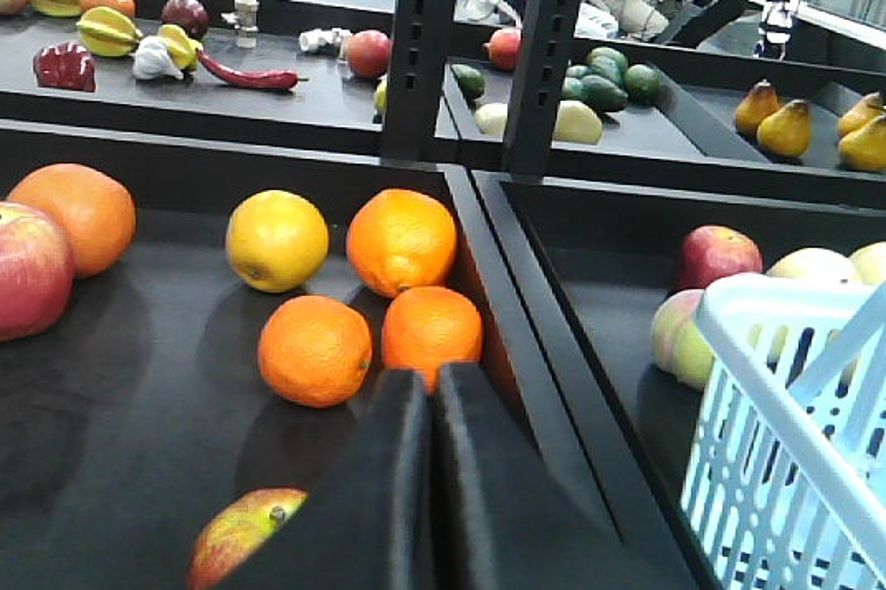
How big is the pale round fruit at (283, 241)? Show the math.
True span ~ 8.2 cm
Opposite edges: (225, 241), (328, 241)
Apparent span = 328 - 225 = 103 px
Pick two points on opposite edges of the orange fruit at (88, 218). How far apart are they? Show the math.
True span ~ 8.8 cm
Opposite edges: (45, 168), (121, 255)
Apparent span = sqrt((121 - 45)**2 + (255 - 168)**2) = 116 px
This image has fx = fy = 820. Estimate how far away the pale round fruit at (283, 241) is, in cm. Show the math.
Depth = focal length * true span / apparent span = 820 * 8.2 / 103 = 65.3 cm
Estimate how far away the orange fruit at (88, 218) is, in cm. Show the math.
Depth = focal length * true span / apparent span = 820 * 8.8 / 116 = 62.2 cm
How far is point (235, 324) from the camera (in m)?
0.630
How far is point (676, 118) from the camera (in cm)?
136.8
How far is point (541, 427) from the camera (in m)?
0.460
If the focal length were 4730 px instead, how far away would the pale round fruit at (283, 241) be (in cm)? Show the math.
Depth = focal length * true span / apparent span = 4730 * 8.2 / 103 = 376.6 cm
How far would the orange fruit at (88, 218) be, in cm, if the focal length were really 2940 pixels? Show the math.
Depth = focal length * true span / apparent span = 2940 * 8.8 / 116 = 223.0 cm
